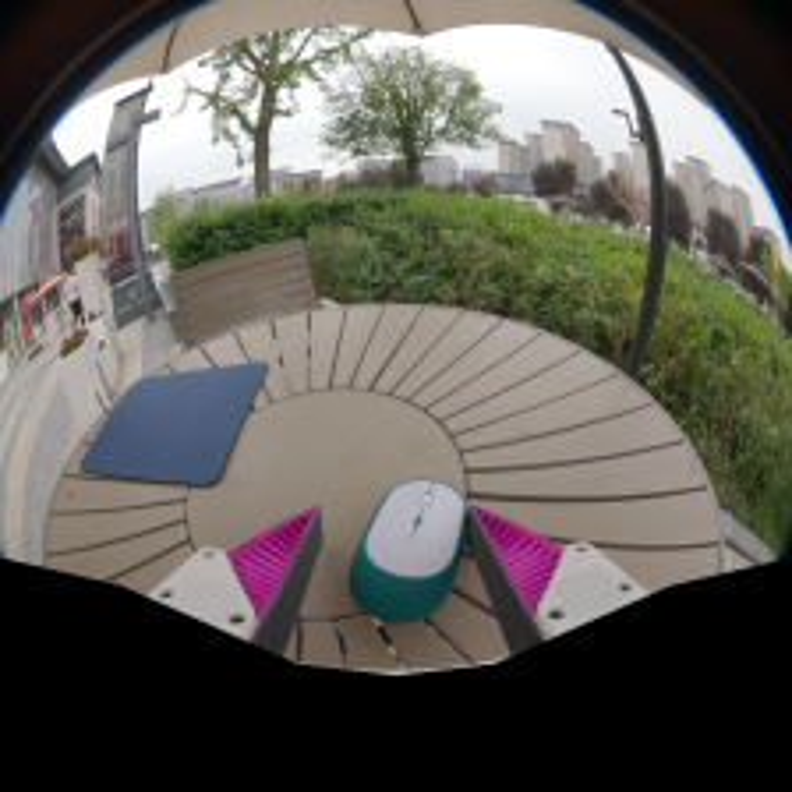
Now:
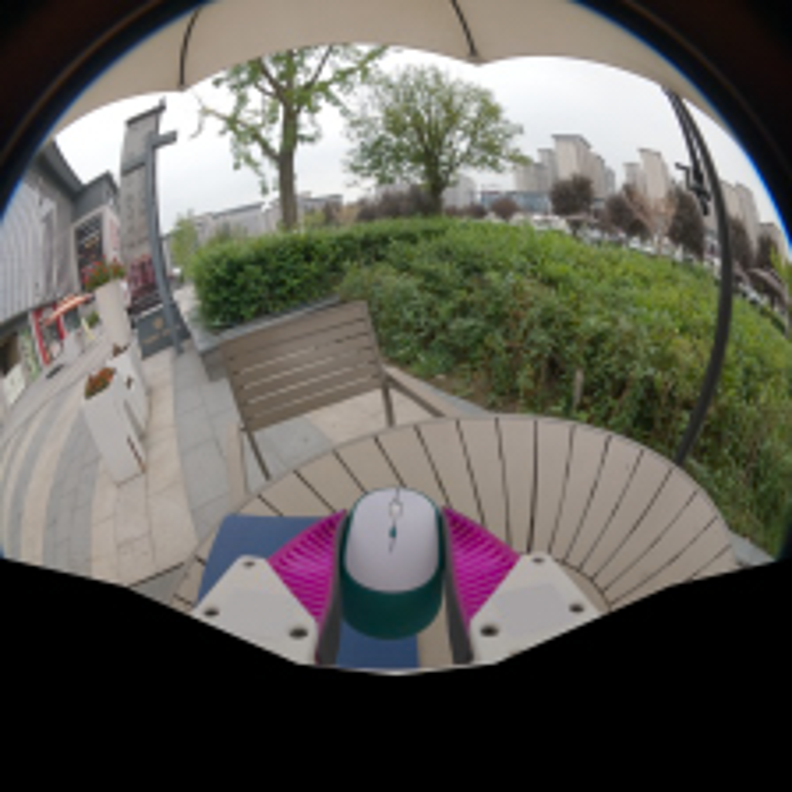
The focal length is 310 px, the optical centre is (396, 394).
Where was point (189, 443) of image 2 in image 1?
hidden
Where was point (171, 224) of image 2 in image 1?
[151, 200]
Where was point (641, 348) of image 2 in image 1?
[591, 296]
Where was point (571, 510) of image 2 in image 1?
[430, 364]
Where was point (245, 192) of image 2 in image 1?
[225, 168]
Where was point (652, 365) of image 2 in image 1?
[601, 313]
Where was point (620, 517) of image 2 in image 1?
[493, 376]
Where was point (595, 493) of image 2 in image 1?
[466, 354]
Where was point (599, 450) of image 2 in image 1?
[484, 328]
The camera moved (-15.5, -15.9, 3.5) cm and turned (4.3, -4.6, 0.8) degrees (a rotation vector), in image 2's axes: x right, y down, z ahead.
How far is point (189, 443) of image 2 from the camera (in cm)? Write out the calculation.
Match in image 1: hidden, so can't triangulate
Estimated depth ~ 172.1 cm
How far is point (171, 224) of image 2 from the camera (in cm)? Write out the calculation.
Match in image 1: (151, 200)
Lens distortion: too large to triangulate
Estimated depth ~ 332.6 cm
